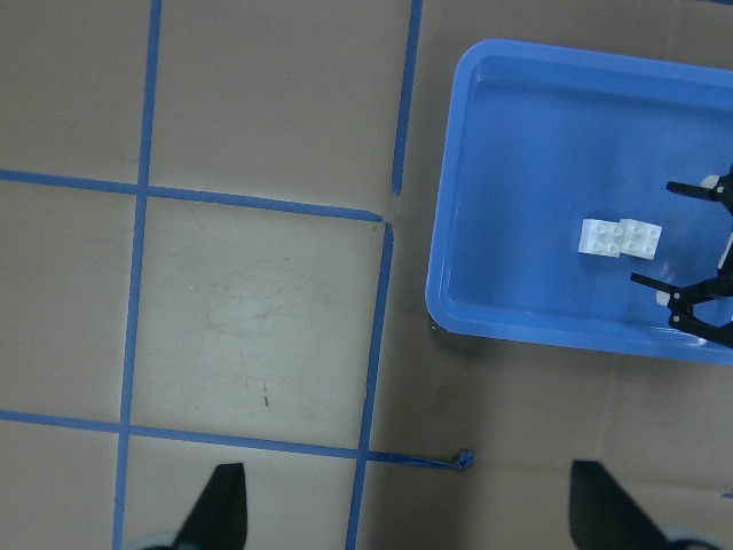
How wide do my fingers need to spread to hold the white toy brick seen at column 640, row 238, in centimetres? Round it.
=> approx. 3 cm
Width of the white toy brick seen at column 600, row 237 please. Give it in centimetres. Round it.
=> approx. 4 cm
